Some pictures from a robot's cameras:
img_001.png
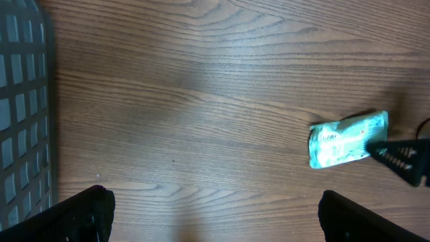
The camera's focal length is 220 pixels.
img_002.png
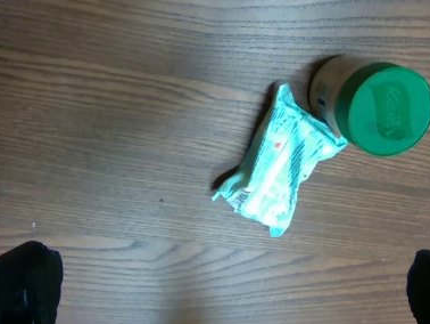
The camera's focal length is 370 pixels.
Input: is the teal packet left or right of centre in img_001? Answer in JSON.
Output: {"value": "right"}
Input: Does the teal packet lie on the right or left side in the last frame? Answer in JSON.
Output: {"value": "right"}
